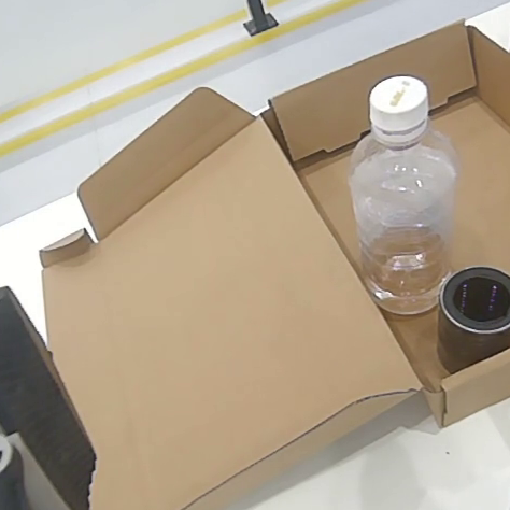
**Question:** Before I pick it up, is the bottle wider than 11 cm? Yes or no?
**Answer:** No.

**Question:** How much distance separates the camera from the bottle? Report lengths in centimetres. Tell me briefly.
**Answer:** The camera is separated from the bottle by 29.5 cm.

